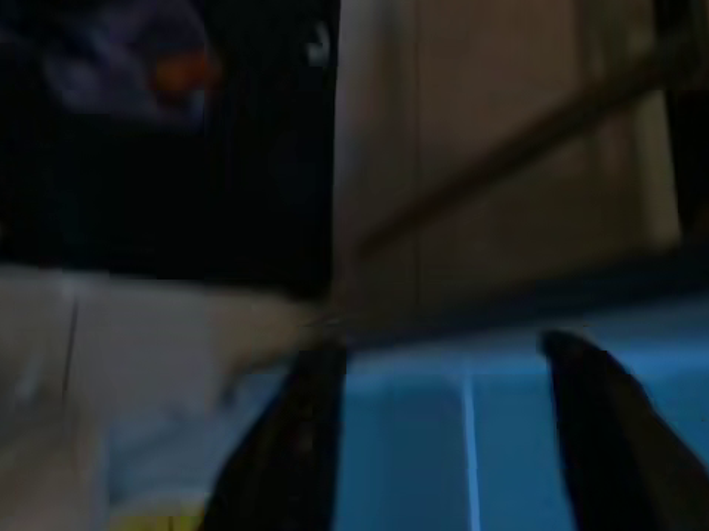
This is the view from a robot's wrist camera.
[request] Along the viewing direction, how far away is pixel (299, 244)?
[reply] 0.963 meters
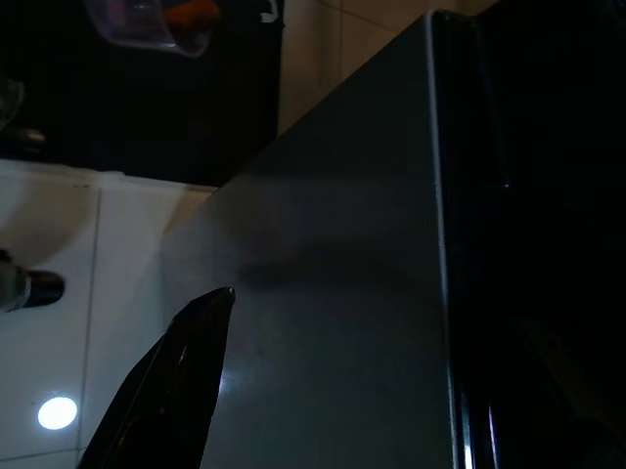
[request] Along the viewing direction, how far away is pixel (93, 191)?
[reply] 0.705 meters
